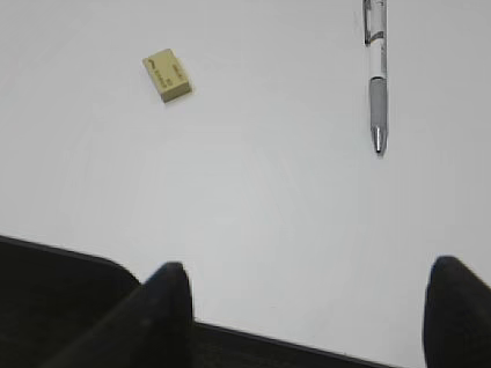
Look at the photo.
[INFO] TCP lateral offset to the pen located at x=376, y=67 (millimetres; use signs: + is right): 50
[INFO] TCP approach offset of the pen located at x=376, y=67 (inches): 11
